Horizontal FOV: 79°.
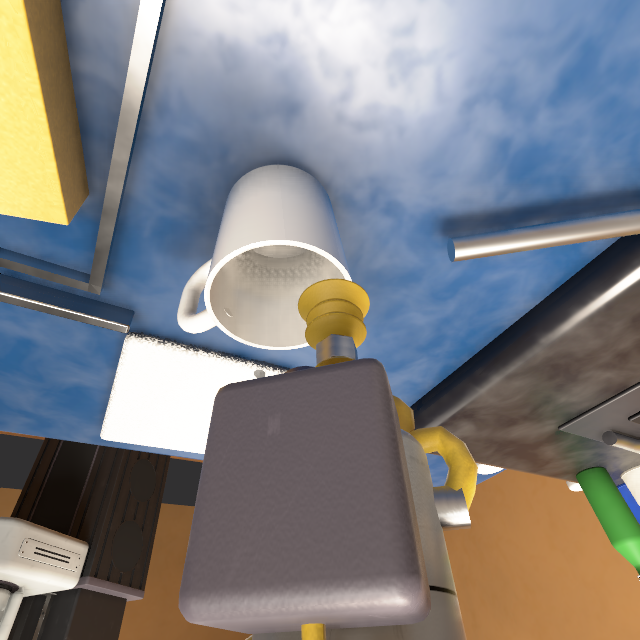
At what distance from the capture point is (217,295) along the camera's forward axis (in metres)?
0.205

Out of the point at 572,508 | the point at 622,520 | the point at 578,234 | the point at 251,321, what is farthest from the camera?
the point at 572,508

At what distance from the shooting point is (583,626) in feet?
4.223

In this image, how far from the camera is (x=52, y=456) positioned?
1.085m

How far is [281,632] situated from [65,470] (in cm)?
123.6

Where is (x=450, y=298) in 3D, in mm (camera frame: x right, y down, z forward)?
(108, -18, 322)

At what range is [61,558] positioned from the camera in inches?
31.46

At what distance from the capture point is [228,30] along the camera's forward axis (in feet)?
0.600

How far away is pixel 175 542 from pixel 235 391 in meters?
3.308

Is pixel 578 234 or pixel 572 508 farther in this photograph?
pixel 572 508

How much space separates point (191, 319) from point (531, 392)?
333mm

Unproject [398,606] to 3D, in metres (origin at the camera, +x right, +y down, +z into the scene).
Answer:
(0.009, 0.033, 0.044)

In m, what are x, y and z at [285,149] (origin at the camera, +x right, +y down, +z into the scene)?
(-0.020, -0.098, 0.224)

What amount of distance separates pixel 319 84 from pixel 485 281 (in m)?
0.195

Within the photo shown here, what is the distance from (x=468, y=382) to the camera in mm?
381

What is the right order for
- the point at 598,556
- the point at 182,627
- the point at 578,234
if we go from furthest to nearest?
the point at 182,627 > the point at 598,556 > the point at 578,234

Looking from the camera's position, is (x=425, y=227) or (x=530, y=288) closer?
(x=425, y=227)

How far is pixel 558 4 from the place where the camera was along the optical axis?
0.609ft

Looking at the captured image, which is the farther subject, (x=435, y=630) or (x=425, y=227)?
(x=425, y=227)

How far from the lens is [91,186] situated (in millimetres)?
231

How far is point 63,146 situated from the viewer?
0.628 ft

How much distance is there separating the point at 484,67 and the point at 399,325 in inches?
7.69

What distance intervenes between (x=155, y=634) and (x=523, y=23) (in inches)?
128.40
